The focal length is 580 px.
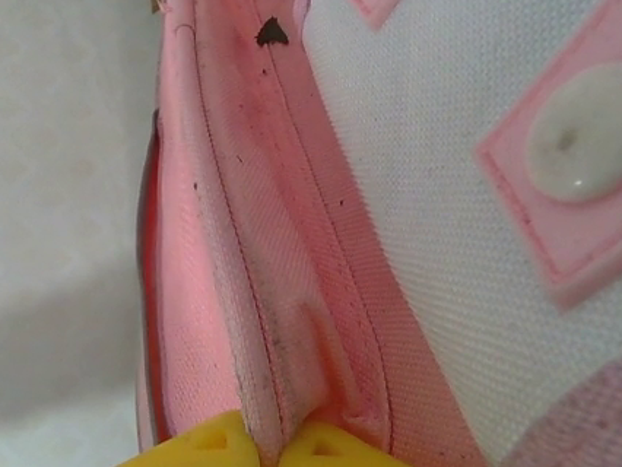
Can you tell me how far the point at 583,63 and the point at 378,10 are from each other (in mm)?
47

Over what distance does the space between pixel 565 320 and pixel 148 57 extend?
68.3cm

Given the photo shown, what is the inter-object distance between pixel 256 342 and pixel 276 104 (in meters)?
0.066

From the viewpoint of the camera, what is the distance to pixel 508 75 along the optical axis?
0.269ft

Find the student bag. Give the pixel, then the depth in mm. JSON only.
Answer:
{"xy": [281, 298], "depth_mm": 93}

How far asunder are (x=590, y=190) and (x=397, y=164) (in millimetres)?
40

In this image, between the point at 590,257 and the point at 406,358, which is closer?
the point at 590,257

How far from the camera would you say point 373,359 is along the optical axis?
10.3 cm

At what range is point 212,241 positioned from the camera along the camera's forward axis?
0.310 feet

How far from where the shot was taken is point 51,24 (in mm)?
619

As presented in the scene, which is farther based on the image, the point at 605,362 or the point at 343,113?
the point at 343,113

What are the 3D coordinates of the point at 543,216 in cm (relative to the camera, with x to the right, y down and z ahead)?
(2.9, -0.2, 7.5)

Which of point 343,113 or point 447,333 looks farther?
point 343,113

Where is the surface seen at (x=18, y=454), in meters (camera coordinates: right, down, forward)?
(-0.305, 0.231, 0.574)

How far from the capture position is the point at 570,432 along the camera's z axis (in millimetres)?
71

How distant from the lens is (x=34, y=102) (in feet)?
1.984

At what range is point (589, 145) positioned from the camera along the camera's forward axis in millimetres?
69

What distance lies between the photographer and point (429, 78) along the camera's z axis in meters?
0.096
